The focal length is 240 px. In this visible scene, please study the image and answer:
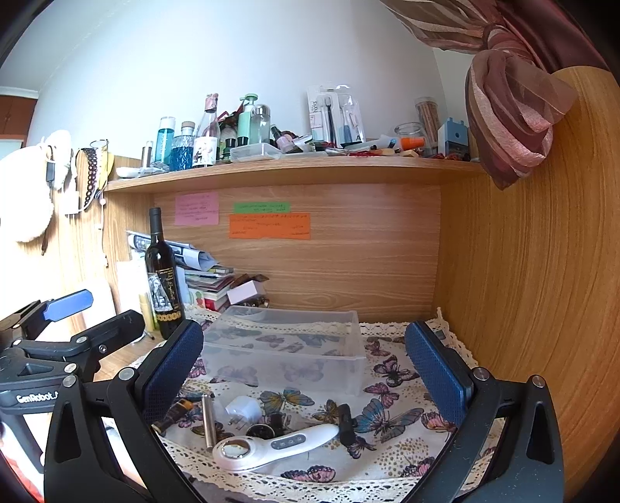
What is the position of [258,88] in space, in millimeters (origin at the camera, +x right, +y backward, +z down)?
(-126, -515, -453)

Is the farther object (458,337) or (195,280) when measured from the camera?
(195,280)

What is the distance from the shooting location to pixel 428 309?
545 mm

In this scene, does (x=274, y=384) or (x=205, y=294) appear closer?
(x=274, y=384)

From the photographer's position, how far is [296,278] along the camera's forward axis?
0.584 meters

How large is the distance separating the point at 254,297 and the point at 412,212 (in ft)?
1.387

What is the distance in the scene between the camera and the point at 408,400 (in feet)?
0.909

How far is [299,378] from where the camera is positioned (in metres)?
0.321

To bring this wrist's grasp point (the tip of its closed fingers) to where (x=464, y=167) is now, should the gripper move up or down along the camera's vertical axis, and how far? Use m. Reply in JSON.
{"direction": "up", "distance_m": 0.171}

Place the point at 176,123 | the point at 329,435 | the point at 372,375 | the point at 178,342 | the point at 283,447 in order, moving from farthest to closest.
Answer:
the point at 176,123, the point at 372,375, the point at 329,435, the point at 283,447, the point at 178,342

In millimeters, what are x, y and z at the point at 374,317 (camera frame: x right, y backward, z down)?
(175, -572, 155)

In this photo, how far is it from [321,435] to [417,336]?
21.4 centimetres

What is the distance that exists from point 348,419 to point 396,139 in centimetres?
41.1

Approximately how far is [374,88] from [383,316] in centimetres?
58.5

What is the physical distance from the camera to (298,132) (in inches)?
20.90

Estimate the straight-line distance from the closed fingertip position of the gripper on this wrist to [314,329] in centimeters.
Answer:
39.6

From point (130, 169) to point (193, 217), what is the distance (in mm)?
224

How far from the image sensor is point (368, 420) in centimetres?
25.6

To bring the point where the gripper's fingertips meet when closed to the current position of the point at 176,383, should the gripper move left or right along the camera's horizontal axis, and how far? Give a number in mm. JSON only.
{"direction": "left", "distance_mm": 53}

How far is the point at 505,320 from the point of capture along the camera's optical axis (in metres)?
0.234

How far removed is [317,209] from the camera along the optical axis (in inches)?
21.48

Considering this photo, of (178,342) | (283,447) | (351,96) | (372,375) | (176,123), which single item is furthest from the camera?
(176,123)

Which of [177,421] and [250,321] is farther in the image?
[250,321]

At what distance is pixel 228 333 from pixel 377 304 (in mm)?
360

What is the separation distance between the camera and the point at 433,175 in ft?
1.175

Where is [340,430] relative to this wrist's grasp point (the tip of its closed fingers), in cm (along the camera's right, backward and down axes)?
(4.2, -10.2, 17.5)

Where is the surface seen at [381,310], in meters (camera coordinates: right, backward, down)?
(0.191, -0.567, 0.137)
